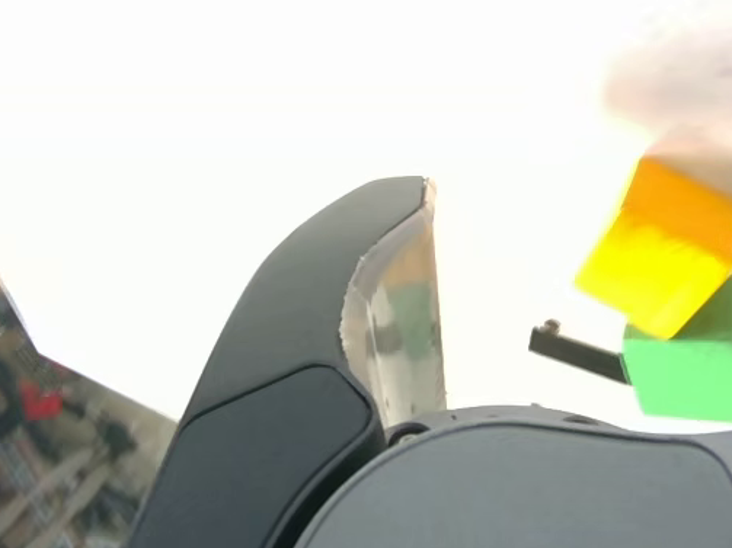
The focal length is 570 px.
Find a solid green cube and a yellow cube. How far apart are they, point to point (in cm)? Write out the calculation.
Solid green cube: pixel (691, 375), depth ≈ 20.5 cm
Yellow cube: pixel (665, 255), depth ≈ 18.1 cm
Difference in the image plane ≈ 4.9 cm
Depth difference = 20.5 − 18.1 = 2.4 cm
Total distance = √(difference in the image plane² + depth difference²) = √(4.9² + 2.4²) = 5.5 cm
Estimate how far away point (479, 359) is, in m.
0.314
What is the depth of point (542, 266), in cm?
25.9
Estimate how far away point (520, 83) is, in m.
0.215
